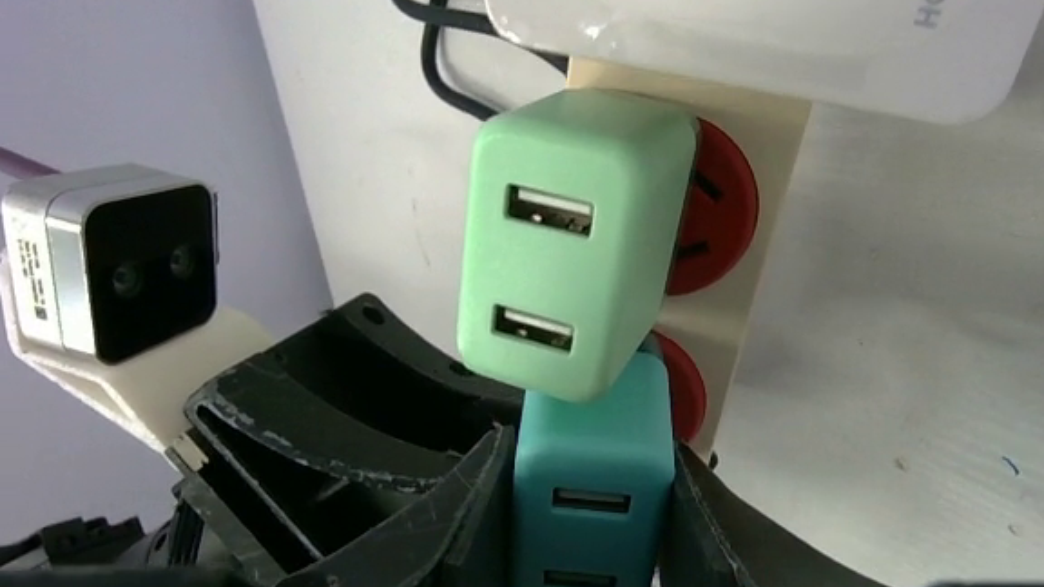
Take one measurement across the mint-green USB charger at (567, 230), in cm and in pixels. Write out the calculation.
Actual size ~ 5.0 cm
Endpoints: (531, 388), (599, 90)
Size in the image = sqrt((599 - 531)**2 + (388 - 90)**2) = 306 px
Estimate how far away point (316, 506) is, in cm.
17.1
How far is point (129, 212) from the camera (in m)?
0.164
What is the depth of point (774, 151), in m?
0.120
